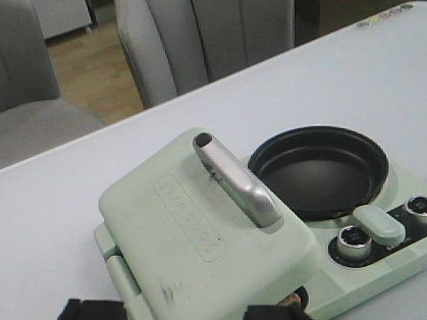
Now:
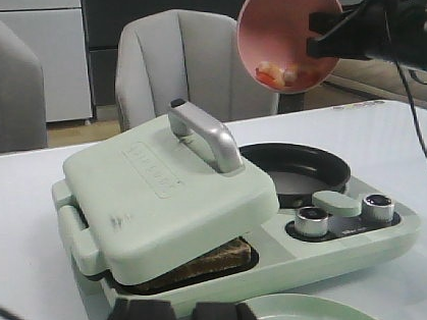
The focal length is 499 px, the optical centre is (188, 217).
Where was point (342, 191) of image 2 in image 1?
[382, 190]
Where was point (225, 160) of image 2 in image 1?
[262, 216]
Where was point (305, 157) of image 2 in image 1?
[338, 140]
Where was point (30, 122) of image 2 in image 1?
[36, 70]
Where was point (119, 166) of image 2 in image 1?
[156, 212]
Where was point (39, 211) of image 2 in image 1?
[83, 227]
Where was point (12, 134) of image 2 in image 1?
[21, 85]
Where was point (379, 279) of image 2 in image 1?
[425, 278]
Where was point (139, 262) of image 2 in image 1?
out of view
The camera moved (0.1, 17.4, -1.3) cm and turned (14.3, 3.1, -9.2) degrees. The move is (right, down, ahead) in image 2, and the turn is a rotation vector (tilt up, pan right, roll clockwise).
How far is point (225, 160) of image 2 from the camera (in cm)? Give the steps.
In image 1: (262, 216)
Lens distortion: small
Corrected for the turn = (262, 216) rotated by (-14.3, -3.1, 9.2) degrees = (226, 352)
Parallax in y = 352 − 160 = 192 px
Pixels from centre = 352 − 217 = 135 px
Depth = (focal length × move down − pixels from centre × move ahead) ÷ parallax = (499 × 17.4 − 135 × (-1.3)) ÷ 192 = (8682.6 − (-175.5)) ÷ 192 = 8858.1 ÷ 192 = 46.1 cm
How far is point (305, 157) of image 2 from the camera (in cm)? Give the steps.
In image 1: (338, 140)
Lens distortion: small
Corrected for the turn = (338, 140) rotated by (-14.3, -3.1, 9.2) degrees = (309, 287)
Parallax in y = 287 − 157 = 130 px
Pixels from centre = 287 − 217 = 70 px
Depth = (focal length × move down − pixels from centre × move ahead) ÷ parallax = (499 × 17.4 − 70 × (-1.3)) ÷ 130 = (8682.6 − (-91)) ÷ 130 = 8773.6 ÷ 130 = 67.5 cm
